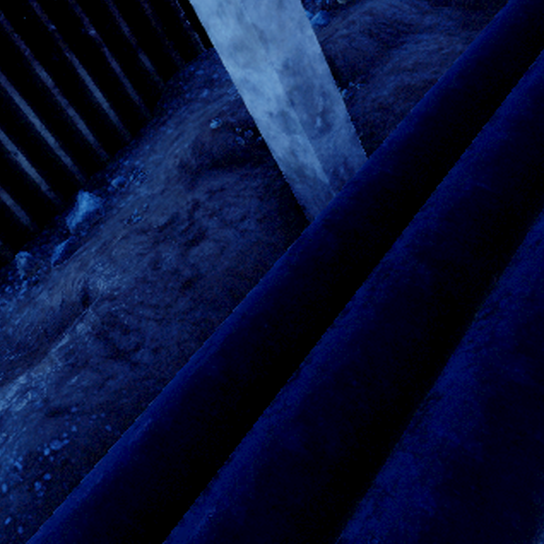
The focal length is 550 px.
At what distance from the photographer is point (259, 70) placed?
4912mm

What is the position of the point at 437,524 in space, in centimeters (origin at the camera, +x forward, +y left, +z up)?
(197, -61, -94)

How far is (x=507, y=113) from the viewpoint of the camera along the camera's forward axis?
390 cm

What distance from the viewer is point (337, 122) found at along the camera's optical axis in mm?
5356

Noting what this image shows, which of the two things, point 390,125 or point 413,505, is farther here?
point 390,125

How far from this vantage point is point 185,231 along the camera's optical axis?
642cm

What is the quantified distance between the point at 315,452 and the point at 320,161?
10.9 ft

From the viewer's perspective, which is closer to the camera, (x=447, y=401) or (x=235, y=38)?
(x=447, y=401)

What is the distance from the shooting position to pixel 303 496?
2462 mm

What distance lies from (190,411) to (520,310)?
1.87 metres

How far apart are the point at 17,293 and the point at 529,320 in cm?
631

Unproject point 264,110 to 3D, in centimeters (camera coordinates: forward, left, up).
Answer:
(524, 6, 151)

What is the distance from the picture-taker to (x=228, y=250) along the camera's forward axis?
6.07 meters

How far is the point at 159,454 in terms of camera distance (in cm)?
303

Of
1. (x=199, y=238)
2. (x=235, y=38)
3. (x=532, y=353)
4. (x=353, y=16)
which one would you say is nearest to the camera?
(x=532, y=353)

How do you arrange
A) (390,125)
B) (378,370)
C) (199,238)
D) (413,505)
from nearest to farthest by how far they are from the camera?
(413,505)
(378,370)
(199,238)
(390,125)

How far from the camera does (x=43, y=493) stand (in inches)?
186

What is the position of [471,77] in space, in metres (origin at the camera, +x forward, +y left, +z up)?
(4.72, -1.73, 1.66)

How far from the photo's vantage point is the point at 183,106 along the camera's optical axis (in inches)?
334

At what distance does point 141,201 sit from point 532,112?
479 centimetres

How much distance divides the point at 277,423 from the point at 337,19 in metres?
7.43

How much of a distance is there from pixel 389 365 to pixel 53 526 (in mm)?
1974

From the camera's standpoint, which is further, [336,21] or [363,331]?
[336,21]
